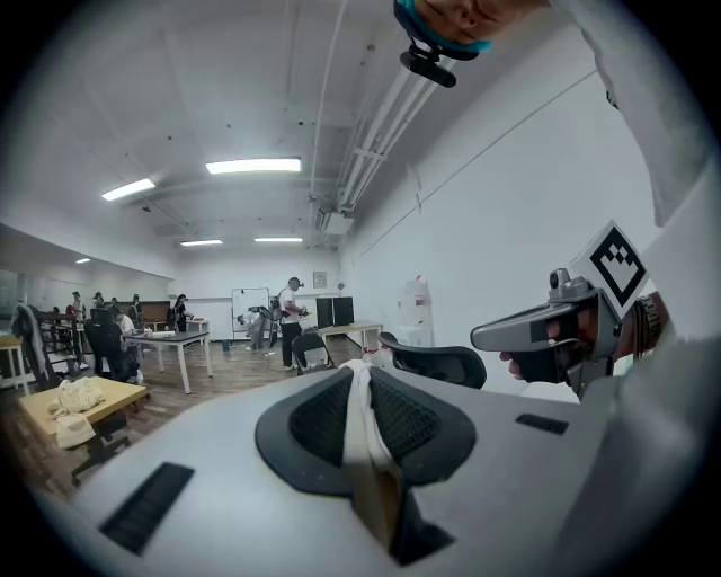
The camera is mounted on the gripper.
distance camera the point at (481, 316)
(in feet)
3.6 ft
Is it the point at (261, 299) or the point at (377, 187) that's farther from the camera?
the point at (261, 299)
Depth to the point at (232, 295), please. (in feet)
14.8 ft
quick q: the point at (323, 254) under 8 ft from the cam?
no
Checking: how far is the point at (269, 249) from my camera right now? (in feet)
16.3 ft
